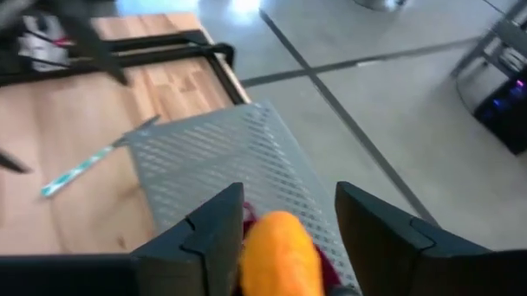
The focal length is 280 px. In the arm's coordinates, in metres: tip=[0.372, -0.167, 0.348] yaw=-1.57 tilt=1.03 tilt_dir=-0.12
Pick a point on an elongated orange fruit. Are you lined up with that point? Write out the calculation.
Elongated orange fruit: pixel (282, 280)
Going straight down, the gripper lands at: (258, 266)
Offset right in the image ≈ 0.013 m
Offset up in the image ≈ -0.011 m
Image right, in the arm's axes = (cos(yaw), sin(yaw)) = (cos(-1.57), sin(-1.57)) = (0.001, -1.000)
Image up, in the arm's axes = (-sin(yaw), cos(yaw)) = (1.000, 0.001)
Move = offset right × image right + offset up × image up = 0.013 × (0.001, -1.000) + (-0.011) × (1.000, 0.001) = (-0.011, -0.013) m
Target = tip + move = (0.372, -0.167) + (-0.011, -0.013) = (0.361, -0.180) m
Length of the move = √((-0.011)² + (-0.013)²) = 0.017 m
Lined up (within 0.02 m)? 0.017 < 0.02, so yes
